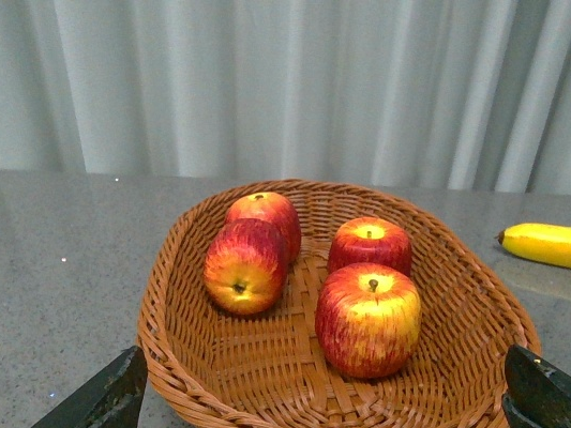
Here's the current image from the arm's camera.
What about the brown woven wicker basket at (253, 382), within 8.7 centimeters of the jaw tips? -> no
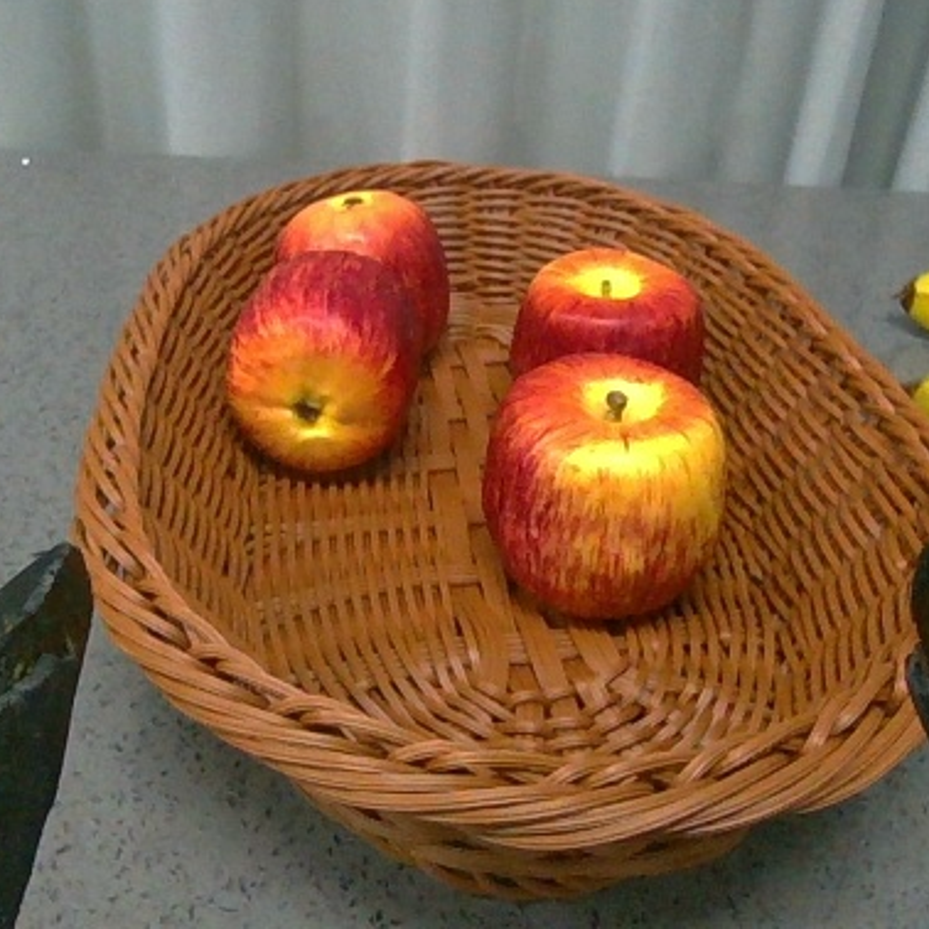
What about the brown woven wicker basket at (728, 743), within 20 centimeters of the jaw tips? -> yes
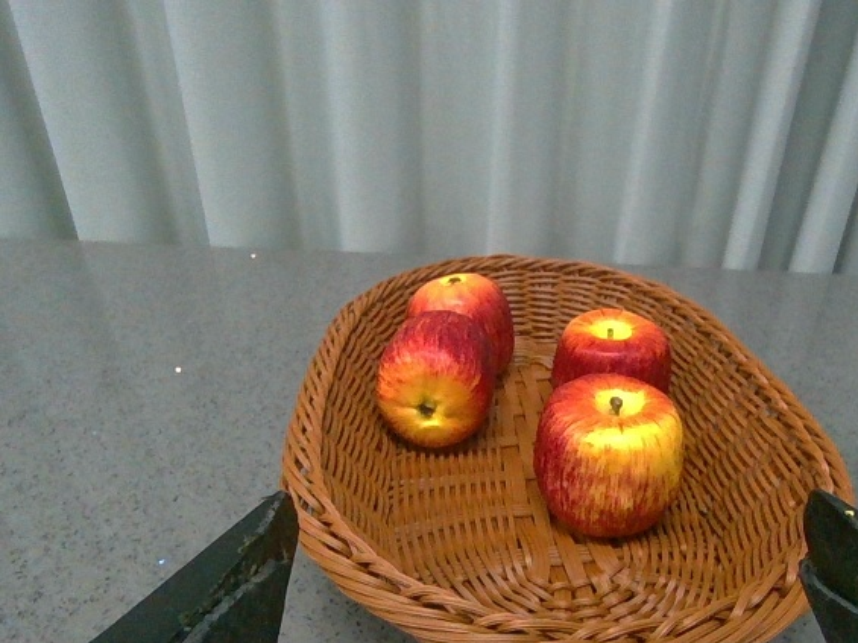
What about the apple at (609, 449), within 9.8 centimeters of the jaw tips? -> no
